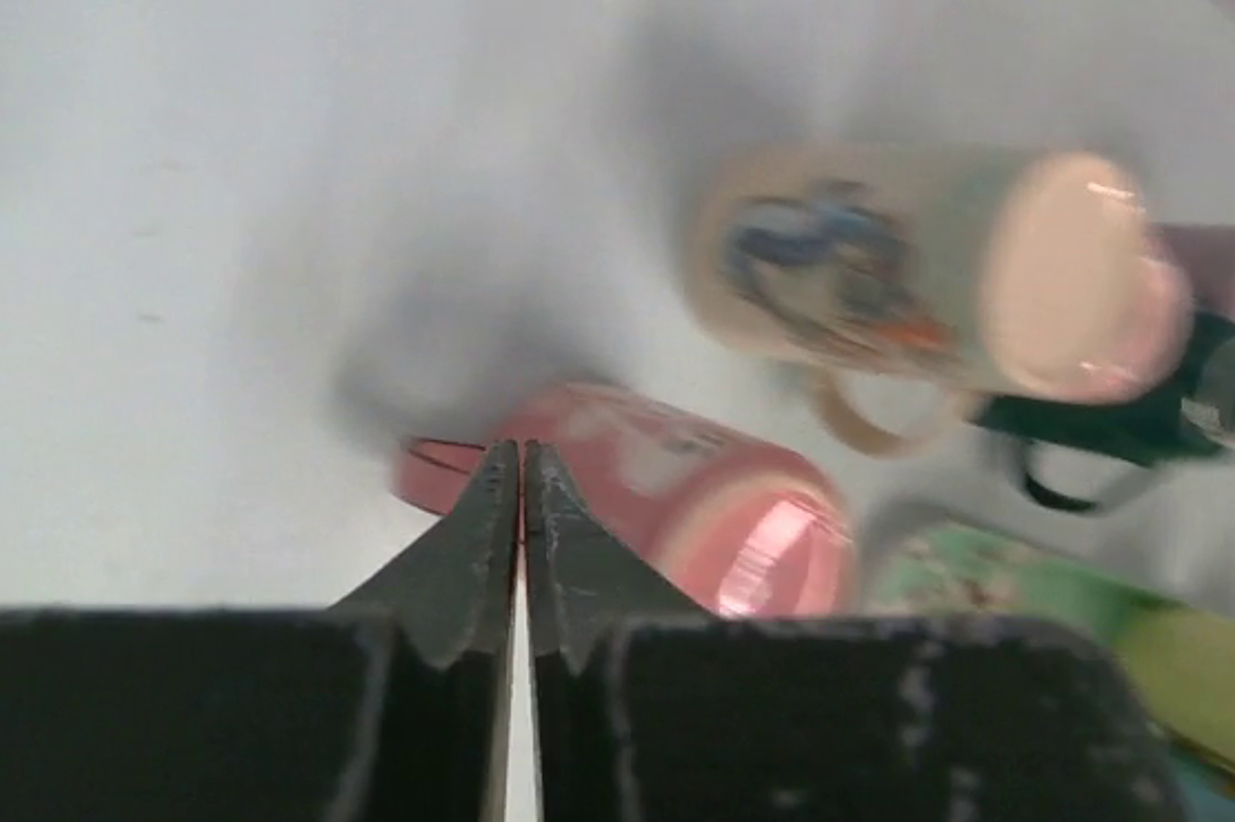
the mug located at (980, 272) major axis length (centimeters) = 18.7
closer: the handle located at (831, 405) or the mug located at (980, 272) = mug
